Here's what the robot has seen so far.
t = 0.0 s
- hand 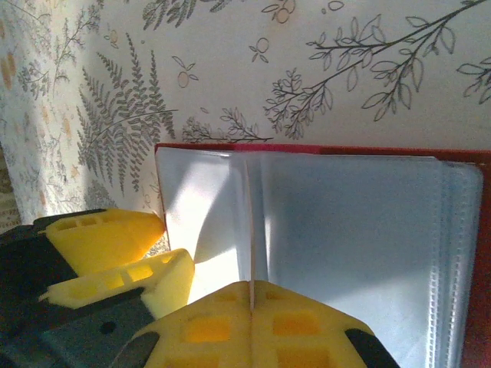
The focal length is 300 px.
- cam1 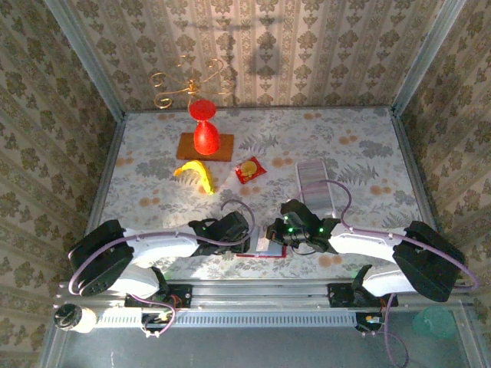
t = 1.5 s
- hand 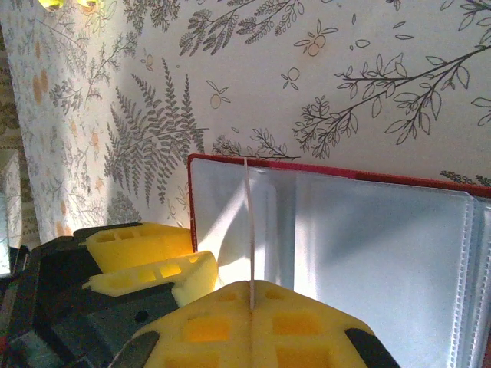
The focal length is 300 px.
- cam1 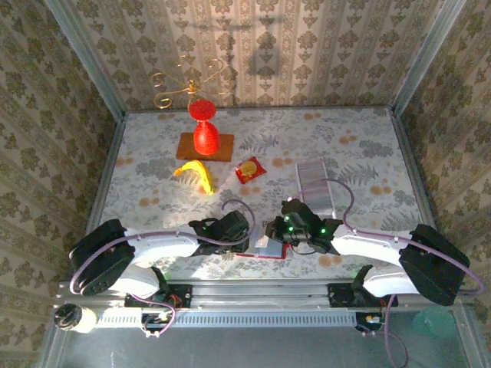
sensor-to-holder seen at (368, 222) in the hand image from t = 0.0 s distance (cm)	9
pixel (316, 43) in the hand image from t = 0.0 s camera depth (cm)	10
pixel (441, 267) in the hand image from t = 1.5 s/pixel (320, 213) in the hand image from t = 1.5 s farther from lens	pixel (320, 213) in the hand image from t = 1.5 s
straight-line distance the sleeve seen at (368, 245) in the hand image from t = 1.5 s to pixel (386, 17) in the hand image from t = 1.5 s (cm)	8
